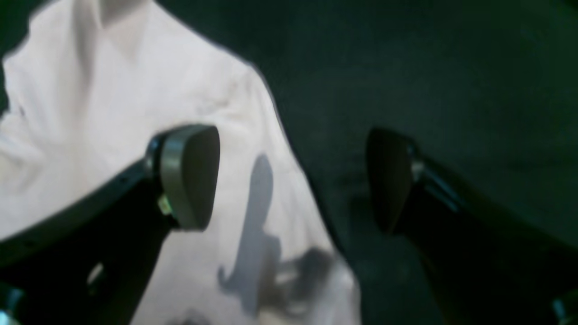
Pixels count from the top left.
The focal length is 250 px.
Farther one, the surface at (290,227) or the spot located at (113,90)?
It would be the spot located at (113,90).

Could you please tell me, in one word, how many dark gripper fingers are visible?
Two

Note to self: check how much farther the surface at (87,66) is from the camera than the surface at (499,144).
About 0.052 meters.

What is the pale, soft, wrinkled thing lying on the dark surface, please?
A piece of fabric

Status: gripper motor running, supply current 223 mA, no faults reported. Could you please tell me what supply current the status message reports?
The reported supply current is 223 mA.

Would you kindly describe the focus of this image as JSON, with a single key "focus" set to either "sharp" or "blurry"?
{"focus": "blurry"}

